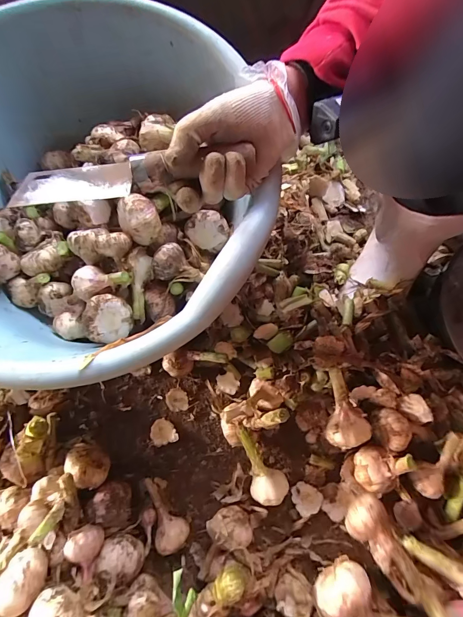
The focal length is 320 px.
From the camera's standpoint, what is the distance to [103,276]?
408 mm

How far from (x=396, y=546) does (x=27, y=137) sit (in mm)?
779

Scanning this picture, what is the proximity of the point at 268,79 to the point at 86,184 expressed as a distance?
0.640 feet

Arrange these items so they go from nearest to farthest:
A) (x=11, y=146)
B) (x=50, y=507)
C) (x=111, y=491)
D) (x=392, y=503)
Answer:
1. (x=50, y=507)
2. (x=111, y=491)
3. (x=392, y=503)
4. (x=11, y=146)

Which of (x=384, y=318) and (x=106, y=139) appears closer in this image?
(x=106, y=139)

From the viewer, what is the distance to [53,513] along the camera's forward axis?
35.0cm

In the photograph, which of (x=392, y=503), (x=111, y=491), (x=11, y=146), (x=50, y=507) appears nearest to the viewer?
(x=50, y=507)

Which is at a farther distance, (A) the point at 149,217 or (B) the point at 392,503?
(B) the point at 392,503

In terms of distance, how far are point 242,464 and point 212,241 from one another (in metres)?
0.324

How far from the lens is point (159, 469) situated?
0.466 metres

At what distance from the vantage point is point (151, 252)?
1.448 ft

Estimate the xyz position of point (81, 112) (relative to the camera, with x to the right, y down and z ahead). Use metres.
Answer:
(-0.234, -0.306, 0.495)

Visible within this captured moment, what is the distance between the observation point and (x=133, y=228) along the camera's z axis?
0.400 m

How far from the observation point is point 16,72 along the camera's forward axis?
0.427m

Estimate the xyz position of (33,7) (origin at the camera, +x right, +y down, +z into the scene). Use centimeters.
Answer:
(-23.3, -35.4, 37.1)

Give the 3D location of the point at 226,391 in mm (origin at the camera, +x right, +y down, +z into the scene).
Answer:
(-9, 129, 502)

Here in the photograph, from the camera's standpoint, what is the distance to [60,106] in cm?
48.2

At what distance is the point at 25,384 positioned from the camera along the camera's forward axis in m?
0.280

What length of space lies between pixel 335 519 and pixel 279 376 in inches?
8.16

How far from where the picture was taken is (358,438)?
0.436 meters

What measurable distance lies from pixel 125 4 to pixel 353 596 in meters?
0.700

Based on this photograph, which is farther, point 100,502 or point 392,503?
point 392,503

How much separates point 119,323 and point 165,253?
10.5 centimetres
